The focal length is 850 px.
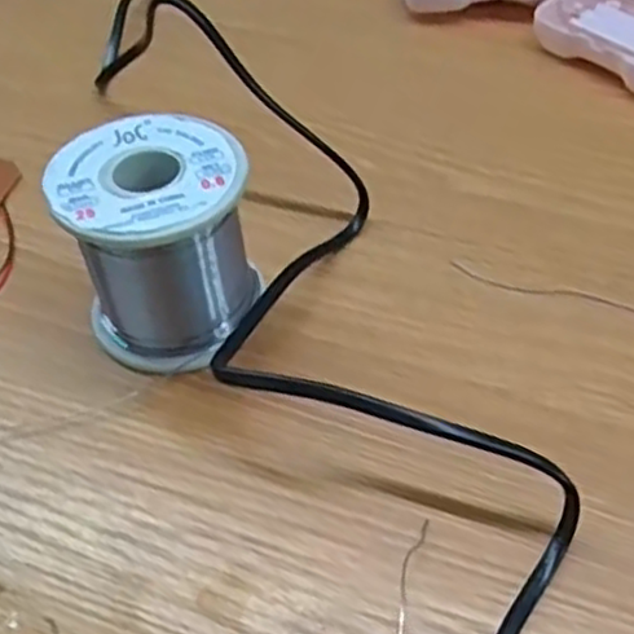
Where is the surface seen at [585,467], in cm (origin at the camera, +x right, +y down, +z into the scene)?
(8.3, 4.7, 26.1)

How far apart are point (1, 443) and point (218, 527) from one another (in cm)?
8.1

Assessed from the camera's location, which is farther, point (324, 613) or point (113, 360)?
point (113, 360)

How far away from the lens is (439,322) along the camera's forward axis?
1.017 ft

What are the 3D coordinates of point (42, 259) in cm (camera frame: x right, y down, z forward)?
(-10.9, -2.3, 34.7)

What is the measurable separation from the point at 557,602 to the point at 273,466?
0.094 m

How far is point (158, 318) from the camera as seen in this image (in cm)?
29.7

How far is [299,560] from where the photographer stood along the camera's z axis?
0.248 m

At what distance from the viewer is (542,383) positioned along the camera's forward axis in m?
0.287

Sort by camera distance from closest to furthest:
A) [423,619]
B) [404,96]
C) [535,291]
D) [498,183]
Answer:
[423,619]
[535,291]
[498,183]
[404,96]

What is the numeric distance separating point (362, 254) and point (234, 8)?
0.684 ft

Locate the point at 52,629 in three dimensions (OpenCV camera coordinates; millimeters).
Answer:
(-73, 86, 239)

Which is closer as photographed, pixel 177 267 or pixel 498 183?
pixel 177 267

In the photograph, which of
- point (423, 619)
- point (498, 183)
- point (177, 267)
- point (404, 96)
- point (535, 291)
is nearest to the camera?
point (423, 619)

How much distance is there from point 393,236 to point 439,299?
0.123 ft

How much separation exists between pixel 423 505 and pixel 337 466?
30 millimetres

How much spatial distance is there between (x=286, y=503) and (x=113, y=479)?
56mm

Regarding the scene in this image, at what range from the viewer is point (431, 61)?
42.8 centimetres

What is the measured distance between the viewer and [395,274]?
32.7 cm

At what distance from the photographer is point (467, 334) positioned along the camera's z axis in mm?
305

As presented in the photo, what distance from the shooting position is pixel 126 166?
0.279m

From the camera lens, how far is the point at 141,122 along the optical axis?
0.292 meters

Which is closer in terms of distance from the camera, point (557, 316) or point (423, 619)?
point (423, 619)
